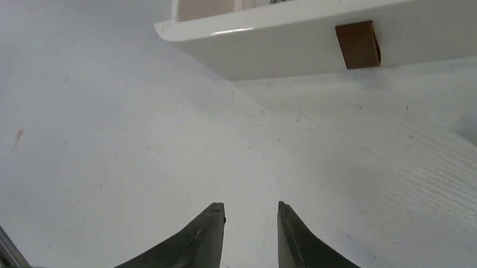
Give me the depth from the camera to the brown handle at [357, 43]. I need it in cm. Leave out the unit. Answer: 19.5
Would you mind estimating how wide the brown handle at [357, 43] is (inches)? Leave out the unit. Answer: 0.8
